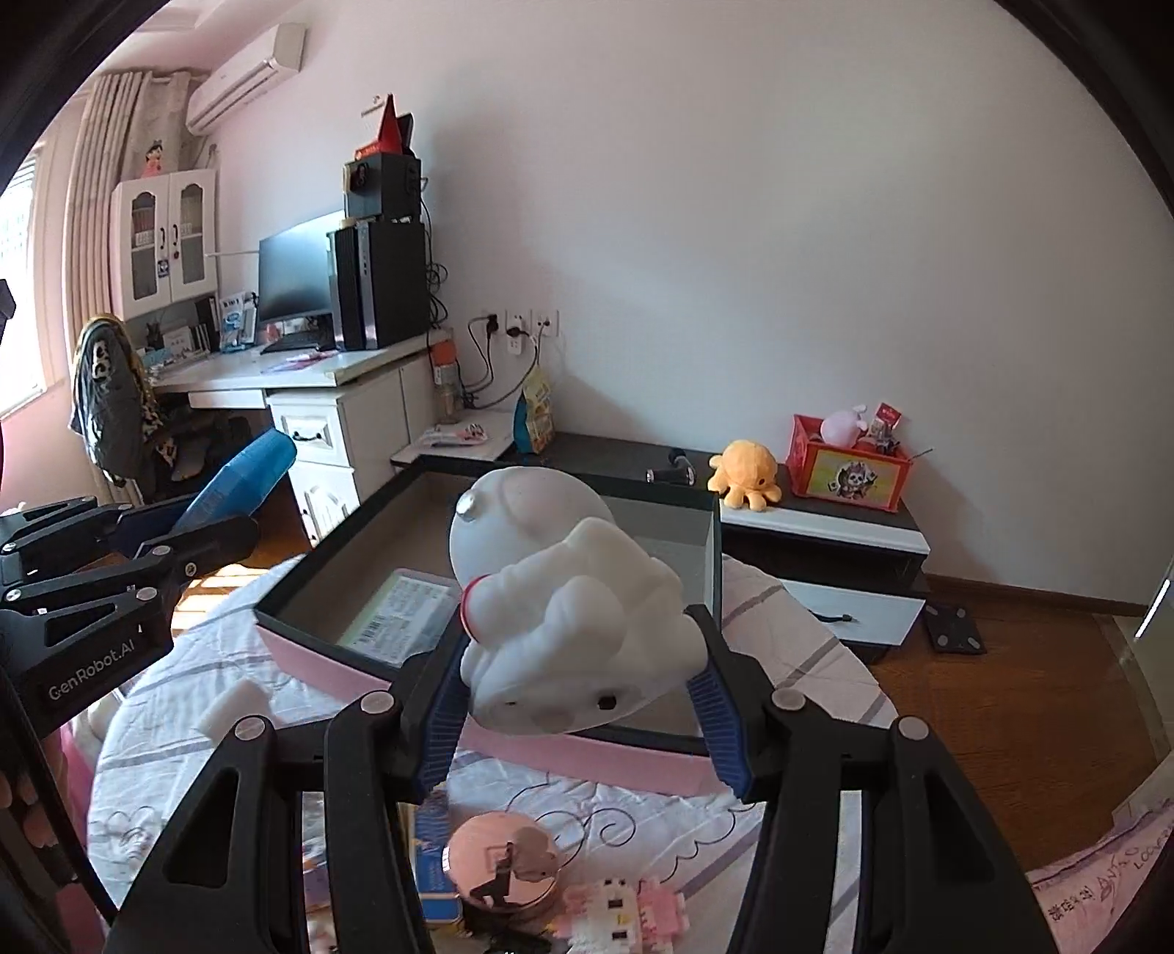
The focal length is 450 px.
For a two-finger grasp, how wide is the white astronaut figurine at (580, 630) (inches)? ~1.7 in
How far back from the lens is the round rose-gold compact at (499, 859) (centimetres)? ~13.0 cm
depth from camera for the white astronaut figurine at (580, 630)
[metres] ~0.075 m
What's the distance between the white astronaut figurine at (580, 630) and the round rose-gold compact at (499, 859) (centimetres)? ~12.9 cm
